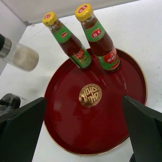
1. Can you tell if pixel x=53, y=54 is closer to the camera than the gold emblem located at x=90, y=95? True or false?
false
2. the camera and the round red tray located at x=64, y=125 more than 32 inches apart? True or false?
false
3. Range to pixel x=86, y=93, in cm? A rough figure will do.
I'd say 38 centimeters.
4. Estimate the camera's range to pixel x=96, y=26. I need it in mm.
The depth is 253 millimeters.
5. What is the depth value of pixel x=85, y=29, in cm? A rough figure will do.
I'd say 26 centimeters.
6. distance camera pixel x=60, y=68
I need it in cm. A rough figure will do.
It's roughly 45 centimeters from the lens.
